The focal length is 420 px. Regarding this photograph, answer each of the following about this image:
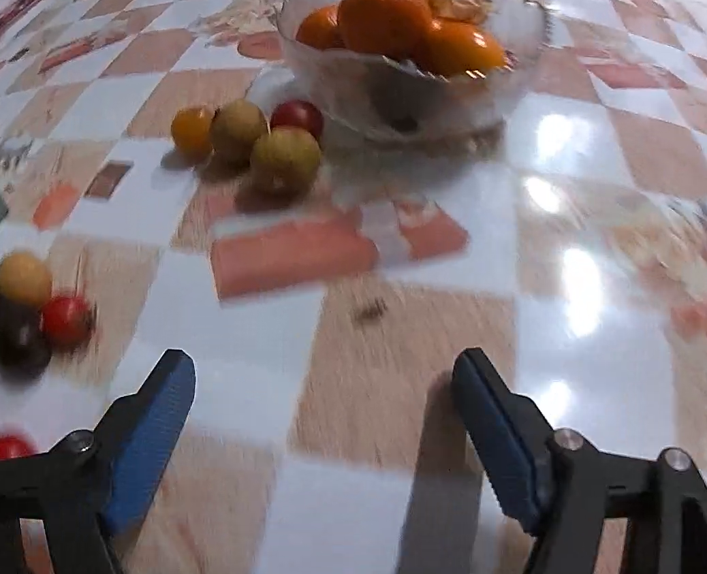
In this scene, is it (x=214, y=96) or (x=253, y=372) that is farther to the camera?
(x=214, y=96)

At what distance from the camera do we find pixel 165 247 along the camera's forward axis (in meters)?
0.154

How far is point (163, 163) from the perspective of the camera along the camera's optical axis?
178 mm

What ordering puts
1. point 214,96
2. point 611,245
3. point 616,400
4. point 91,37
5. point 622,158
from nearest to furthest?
1. point 616,400
2. point 611,245
3. point 622,158
4. point 214,96
5. point 91,37

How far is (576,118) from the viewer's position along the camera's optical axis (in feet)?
0.602

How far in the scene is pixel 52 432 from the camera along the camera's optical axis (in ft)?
0.382

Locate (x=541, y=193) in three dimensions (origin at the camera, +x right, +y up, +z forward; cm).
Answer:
(7.9, 3.7, 16.0)

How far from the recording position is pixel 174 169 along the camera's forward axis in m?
0.175

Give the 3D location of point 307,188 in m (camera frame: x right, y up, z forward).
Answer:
(-0.018, 0.040, 0.166)

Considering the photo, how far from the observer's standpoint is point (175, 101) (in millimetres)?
203

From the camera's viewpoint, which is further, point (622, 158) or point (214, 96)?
point (214, 96)

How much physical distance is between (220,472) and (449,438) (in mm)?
69

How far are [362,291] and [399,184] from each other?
50 millimetres

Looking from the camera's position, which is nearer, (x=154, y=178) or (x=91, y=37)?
(x=154, y=178)

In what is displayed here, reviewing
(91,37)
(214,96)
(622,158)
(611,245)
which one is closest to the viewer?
(611,245)

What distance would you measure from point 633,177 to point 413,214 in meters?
0.115

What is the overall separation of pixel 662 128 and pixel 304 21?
207 mm

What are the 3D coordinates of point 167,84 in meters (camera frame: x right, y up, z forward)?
(-0.111, 0.120, 0.212)

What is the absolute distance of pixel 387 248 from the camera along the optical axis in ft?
0.491

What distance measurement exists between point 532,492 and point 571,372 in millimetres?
68

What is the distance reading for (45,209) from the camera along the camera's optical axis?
16.9 centimetres

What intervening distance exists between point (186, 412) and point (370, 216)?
0.095 metres

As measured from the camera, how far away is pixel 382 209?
159mm
